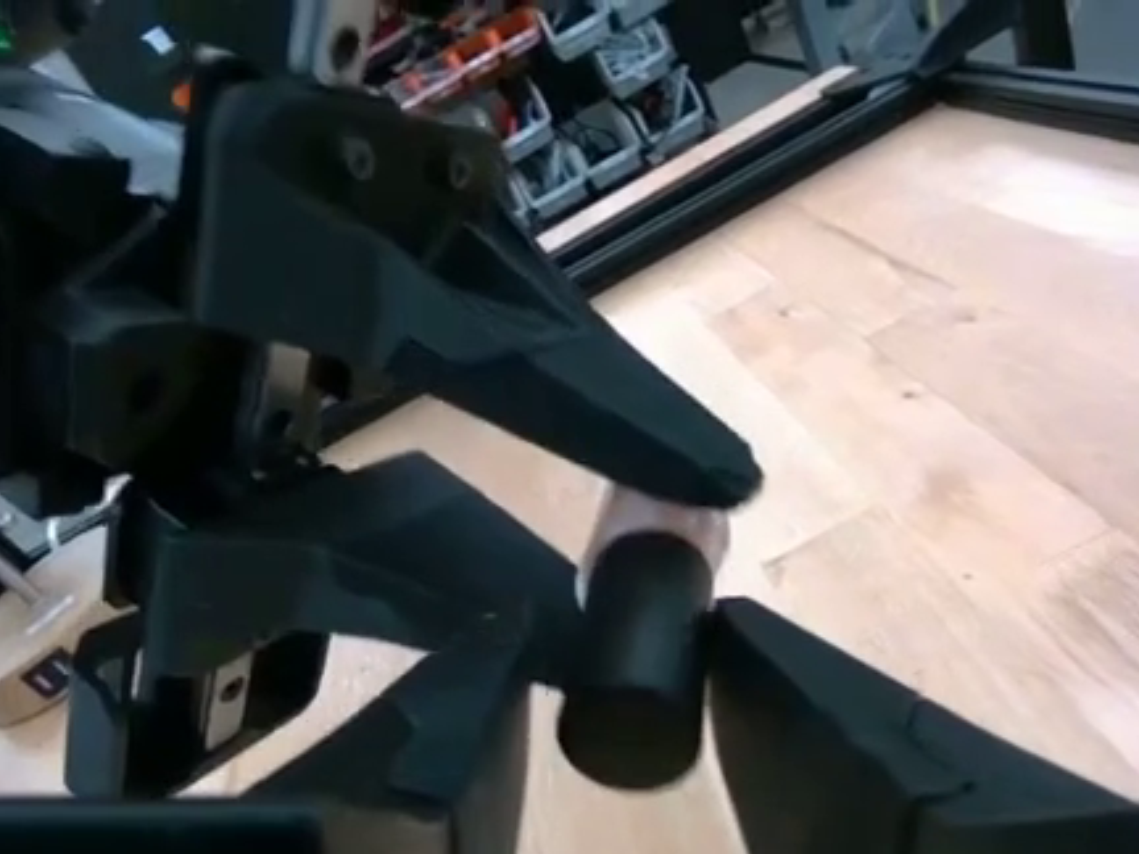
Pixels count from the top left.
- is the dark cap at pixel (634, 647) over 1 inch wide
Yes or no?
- no
